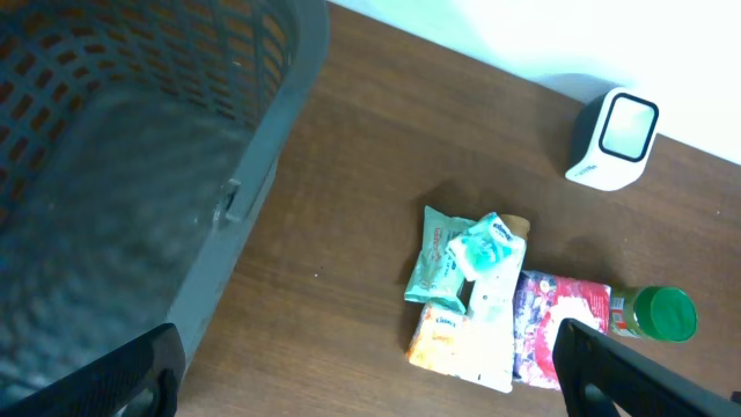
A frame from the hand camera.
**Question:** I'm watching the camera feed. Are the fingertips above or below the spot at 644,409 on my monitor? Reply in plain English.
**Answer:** In the picture, the fingertips are above the spot at 644,409.

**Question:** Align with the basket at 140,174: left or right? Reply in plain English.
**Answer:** To reach the basket at 140,174, the hand has to go left.

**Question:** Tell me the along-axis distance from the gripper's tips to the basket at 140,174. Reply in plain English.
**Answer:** The gripper's remaining advance to be level with the basket at 140,174 is 335 mm.

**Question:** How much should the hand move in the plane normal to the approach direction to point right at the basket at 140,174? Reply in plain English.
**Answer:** The in-plane displacement from the gripper axis to the basket at 140,174 amounts to 268 mm to the left and 82 mm down.

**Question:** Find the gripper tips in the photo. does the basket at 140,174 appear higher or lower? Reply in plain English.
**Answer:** In the photo, the basket at 140,174 appears higher than the gripper tips.

